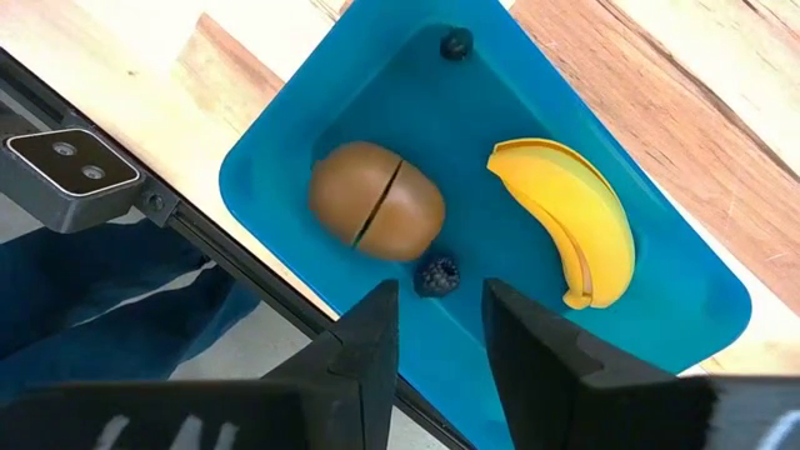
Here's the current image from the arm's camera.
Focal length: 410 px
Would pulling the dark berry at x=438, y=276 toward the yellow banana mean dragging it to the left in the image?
no
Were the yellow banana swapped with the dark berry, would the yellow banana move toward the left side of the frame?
yes
